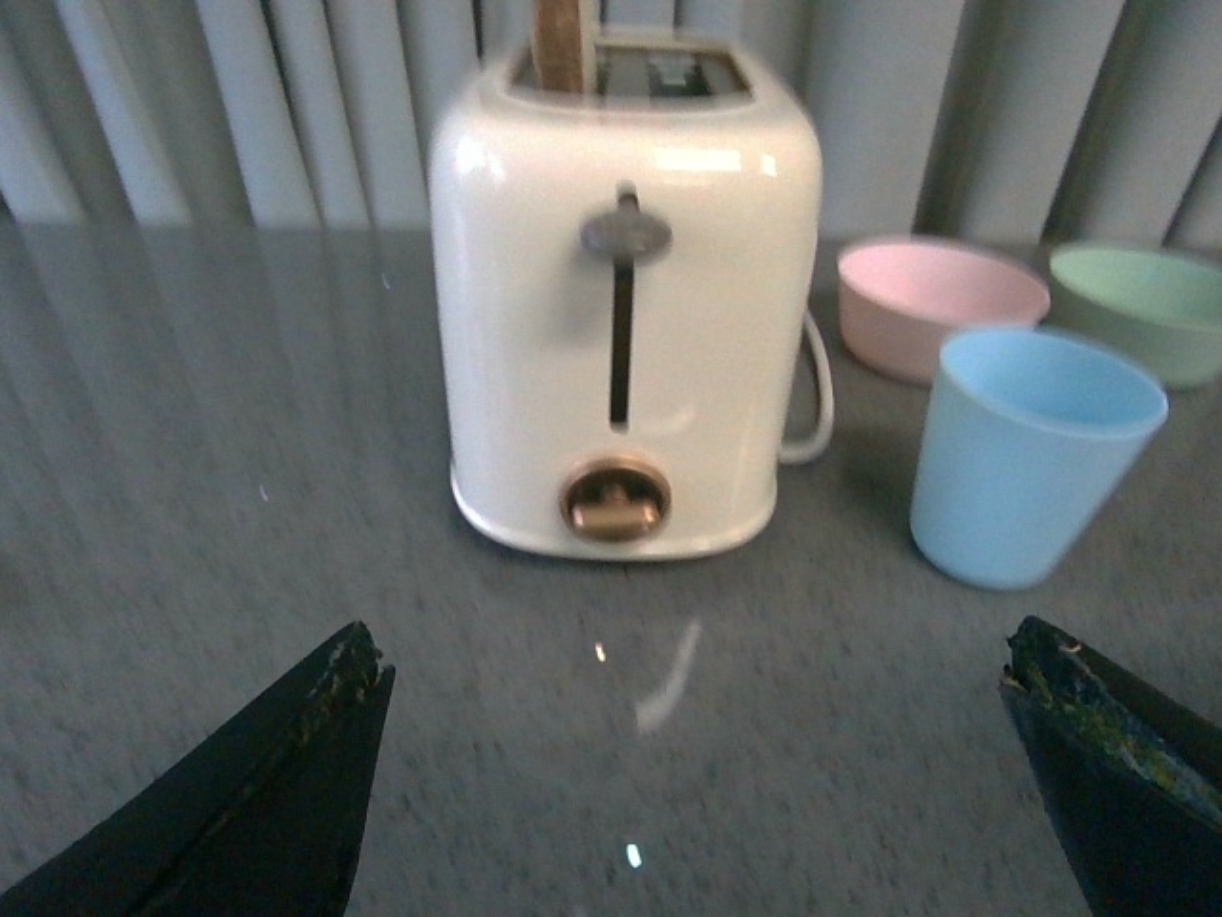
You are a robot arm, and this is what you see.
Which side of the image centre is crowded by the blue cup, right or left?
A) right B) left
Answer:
A) right
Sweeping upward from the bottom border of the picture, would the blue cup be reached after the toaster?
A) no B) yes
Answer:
A) no
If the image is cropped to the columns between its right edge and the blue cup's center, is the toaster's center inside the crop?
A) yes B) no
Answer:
B) no
